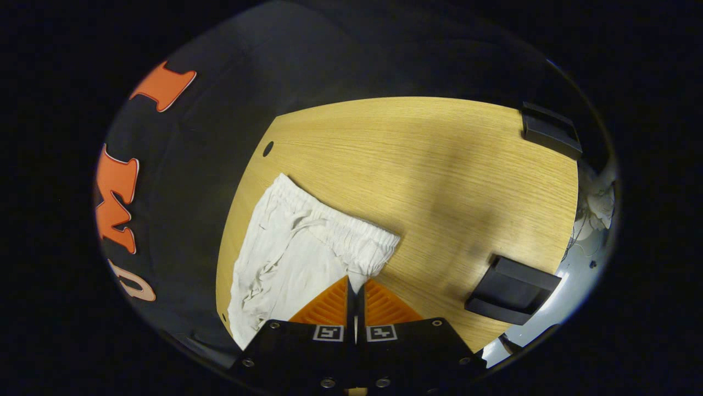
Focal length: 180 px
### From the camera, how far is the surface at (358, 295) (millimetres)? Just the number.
113

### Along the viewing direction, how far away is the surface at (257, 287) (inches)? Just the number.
9.8

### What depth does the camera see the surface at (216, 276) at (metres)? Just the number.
0.514

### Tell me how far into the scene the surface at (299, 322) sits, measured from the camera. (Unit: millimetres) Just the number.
73

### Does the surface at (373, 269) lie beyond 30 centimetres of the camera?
no

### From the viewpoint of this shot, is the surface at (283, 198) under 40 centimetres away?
yes

